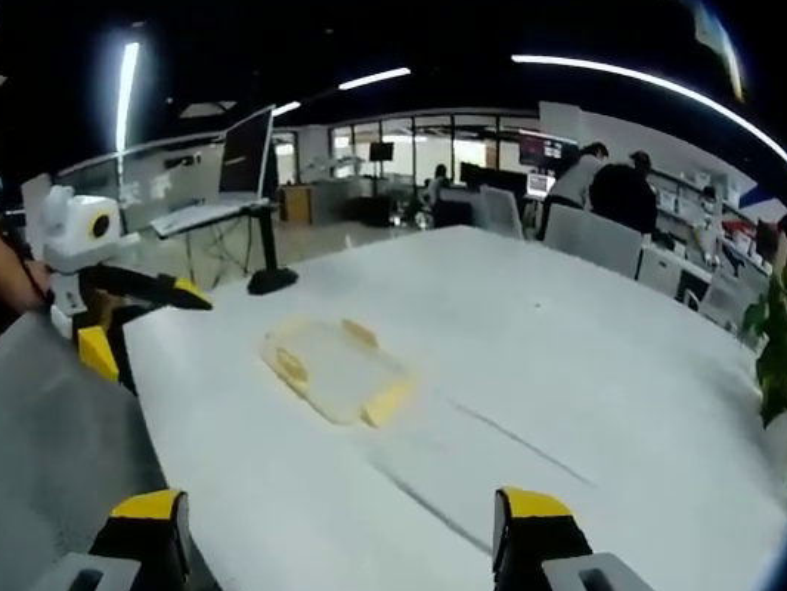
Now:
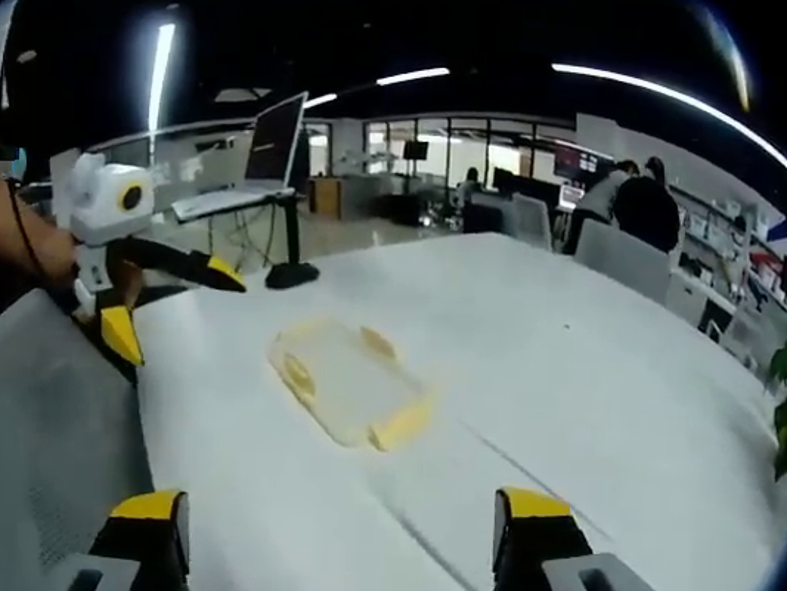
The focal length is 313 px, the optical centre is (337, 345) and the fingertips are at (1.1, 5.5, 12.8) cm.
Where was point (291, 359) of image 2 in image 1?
[283, 353]
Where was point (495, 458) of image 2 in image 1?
[482, 426]
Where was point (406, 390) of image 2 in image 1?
[390, 374]
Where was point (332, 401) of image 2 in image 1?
[325, 386]
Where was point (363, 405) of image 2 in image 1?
[353, 389]
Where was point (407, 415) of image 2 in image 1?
[393, 394]
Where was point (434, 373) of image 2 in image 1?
[416, 355]
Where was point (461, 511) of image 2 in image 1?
[456, 474]
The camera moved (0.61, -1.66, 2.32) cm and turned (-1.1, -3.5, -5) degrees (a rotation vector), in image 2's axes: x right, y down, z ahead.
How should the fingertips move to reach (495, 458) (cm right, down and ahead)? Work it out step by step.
In image 1: (482, 426)
Lens distortion: too large to triangulate
Depth by eye ≈ 22.8 cm
Right of the camera ≈ 13.3 cm
Down from the camera ≈ 9.6 cm
From the fingertips = (right, down, depth) - fingertips = (13.3, 9.6, 22.8) - (1.1, 5.5, 12.8) = (12.2, 4.1, 10.0) cm
Is that point where the fingertips would close? no
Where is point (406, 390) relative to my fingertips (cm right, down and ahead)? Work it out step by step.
In image 1: (390, 374)
Lens distortion: too large to triangulate
Depth by eye ≈ 30.6 cm
Right of the camera ≈ 6.9 cm
Down from the camera ≈ 4.5 cm
From the fingertips = (right, down, depth) - fingertips = (6.9, 4.5, 30.6) - (1.1, 5.5, 12.8) = (5.8, -1.0, 17.8) cm
Is that point where the fingertips would close? no
